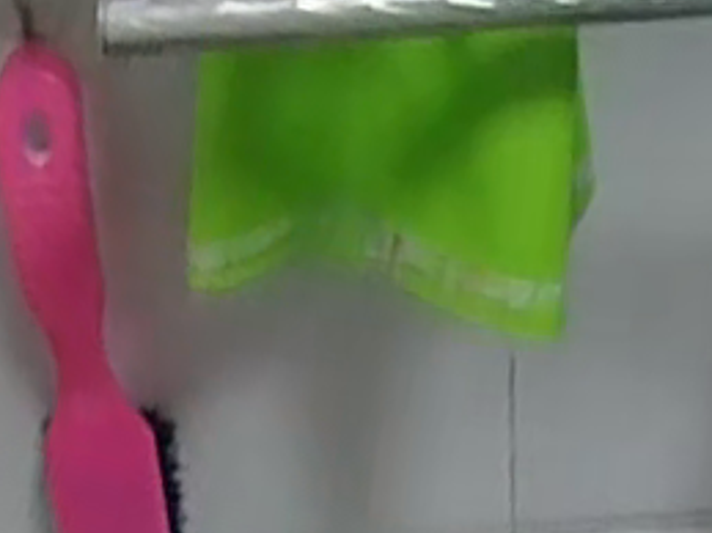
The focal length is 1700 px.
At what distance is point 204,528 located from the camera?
2.055 ft

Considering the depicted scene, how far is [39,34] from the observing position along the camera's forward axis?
0.505 meters

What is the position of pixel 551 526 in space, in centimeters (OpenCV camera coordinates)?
(7.4, 9.9, 64.2)

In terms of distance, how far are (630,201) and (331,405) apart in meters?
0.126

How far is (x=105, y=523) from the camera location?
593 mm

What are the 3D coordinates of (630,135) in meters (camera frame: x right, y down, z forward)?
(0.083, -0.040, 0.514)

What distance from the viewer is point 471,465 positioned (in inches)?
24.31

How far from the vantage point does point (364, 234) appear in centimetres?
48.1

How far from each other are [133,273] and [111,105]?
0.065 metres

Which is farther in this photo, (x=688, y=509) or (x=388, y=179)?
(x=688, y=509)

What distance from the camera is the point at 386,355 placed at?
0.574 m

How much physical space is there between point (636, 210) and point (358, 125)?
14.2 centimetres

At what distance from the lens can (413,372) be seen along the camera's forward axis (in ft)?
1.905

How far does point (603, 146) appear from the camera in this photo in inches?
20.49

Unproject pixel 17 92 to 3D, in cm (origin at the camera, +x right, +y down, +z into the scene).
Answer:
(-9.9, -5.1, 50.1)

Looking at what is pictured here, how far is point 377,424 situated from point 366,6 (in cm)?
24.8

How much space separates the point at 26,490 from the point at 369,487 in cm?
12.5

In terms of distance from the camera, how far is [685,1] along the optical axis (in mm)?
387

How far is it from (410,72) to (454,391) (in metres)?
0.179
